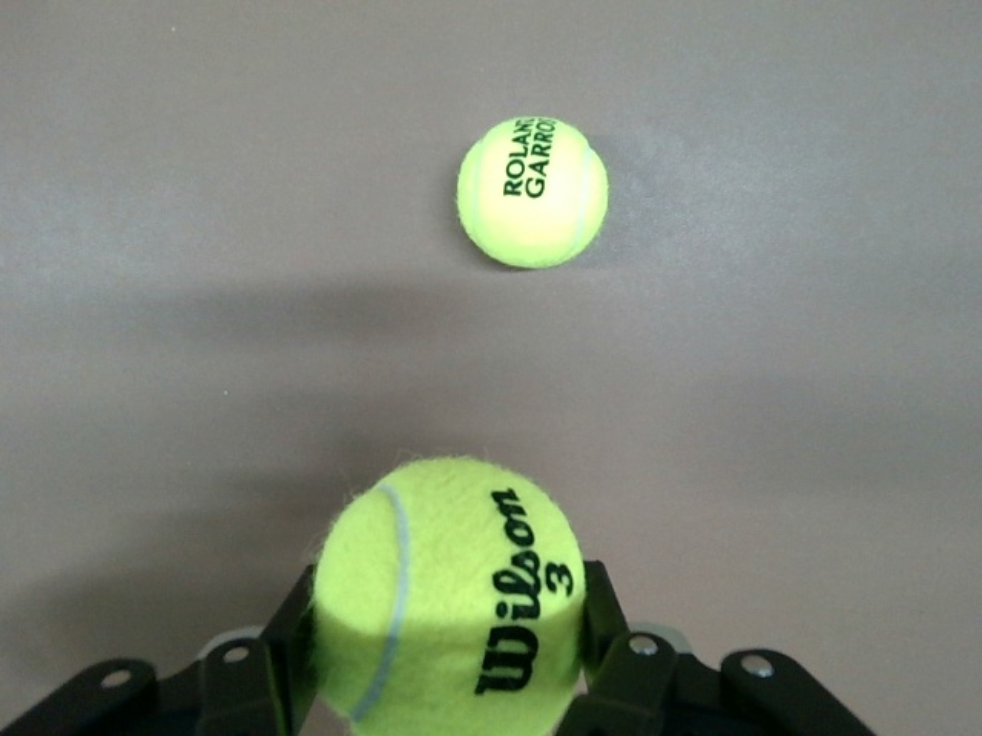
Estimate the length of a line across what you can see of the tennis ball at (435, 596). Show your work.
True size ~ 5.8 cm
Edges: (313, 596), (583, 596)
Size in the image = 583 - 313 = 270 px
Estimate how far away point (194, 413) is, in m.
0.334
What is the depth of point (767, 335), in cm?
31.5
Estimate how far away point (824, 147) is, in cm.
29.6
